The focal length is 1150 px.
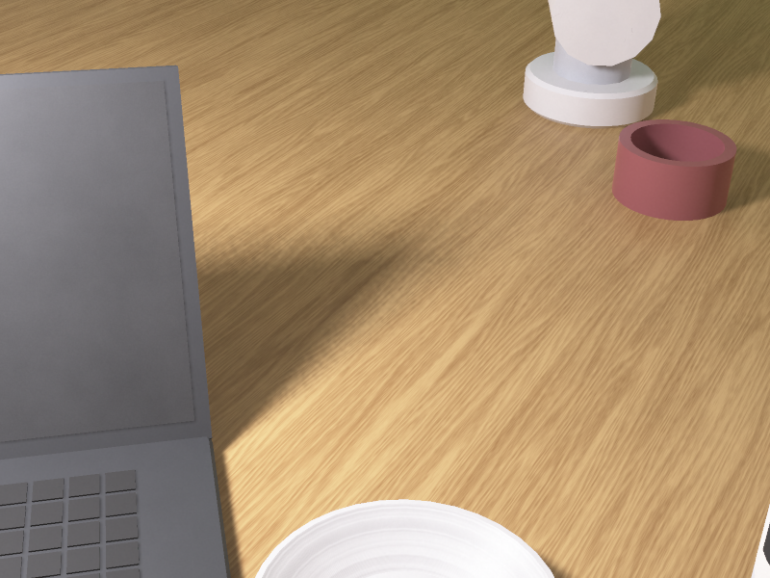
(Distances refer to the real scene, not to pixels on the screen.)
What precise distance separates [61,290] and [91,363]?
0.04m

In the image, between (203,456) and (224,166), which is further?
(224,166)

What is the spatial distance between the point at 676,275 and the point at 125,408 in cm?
42.3

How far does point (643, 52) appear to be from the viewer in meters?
1.28

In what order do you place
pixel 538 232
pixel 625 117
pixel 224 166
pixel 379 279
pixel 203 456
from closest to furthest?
pixel 203 456 < pixel 379 279 < pixel 538 232 < pixel 224 166 < pixel 625 117

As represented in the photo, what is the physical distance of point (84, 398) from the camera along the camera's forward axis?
650 mm

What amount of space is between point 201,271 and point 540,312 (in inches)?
9.77

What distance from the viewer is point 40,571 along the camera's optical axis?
0.57 m

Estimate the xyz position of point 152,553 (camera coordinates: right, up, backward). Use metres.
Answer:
(-0.117, -0.133, -0.581)

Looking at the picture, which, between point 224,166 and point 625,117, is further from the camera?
point 625,117

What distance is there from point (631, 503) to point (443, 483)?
105 mm

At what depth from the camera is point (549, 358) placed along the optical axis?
0.76 m

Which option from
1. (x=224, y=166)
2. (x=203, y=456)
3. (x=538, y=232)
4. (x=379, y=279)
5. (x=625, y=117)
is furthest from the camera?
(x=625, y=117)

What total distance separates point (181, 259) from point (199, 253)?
0.20 metres

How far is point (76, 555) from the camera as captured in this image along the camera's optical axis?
1.895 ft

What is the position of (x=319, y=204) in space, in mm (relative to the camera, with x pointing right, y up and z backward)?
(-54, 69, -942)

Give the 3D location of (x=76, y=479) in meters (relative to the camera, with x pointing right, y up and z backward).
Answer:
(-0.168, -0.103, -0.627)

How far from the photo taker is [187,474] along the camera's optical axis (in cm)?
63.4

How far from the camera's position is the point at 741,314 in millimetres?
812

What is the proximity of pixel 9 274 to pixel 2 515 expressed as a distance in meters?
0.14

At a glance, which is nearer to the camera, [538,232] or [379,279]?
[379,279]

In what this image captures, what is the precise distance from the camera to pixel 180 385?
66.0 centimetres

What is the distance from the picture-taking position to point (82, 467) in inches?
25.06
